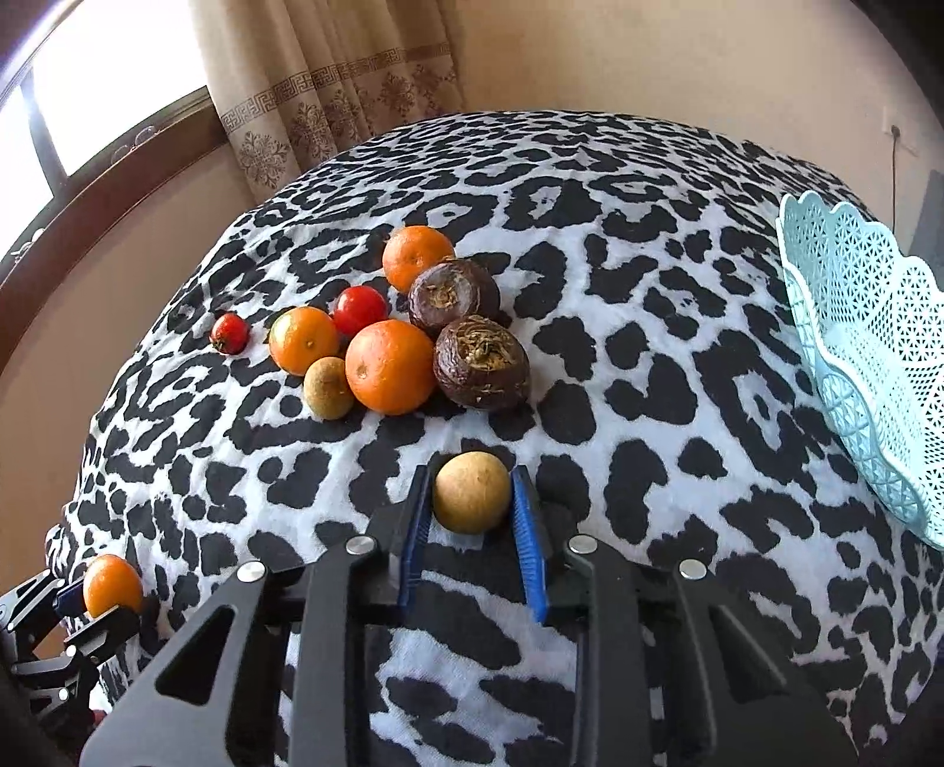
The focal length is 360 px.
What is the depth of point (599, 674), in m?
0.04
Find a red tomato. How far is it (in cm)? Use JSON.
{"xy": [360, 308], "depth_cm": 17.3}
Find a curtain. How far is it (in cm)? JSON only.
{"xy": [331, 89], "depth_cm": 55.4}
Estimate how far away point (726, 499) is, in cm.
10.5
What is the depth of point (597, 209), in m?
0.21
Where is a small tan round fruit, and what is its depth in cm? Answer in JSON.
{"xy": [472, 493], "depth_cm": 10.9}
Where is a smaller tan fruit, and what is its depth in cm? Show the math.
Location: (328, 388)
Opposite edges: (317, 359), (334, 420)
Apparent size = √((334 - 317)² + (420 - 359)²) = 63 px
Physical size ≈ 2.8 cm
Depth = focal length · physical size / apparent size = 360 · 2.8 / 63 = 16.0 cm
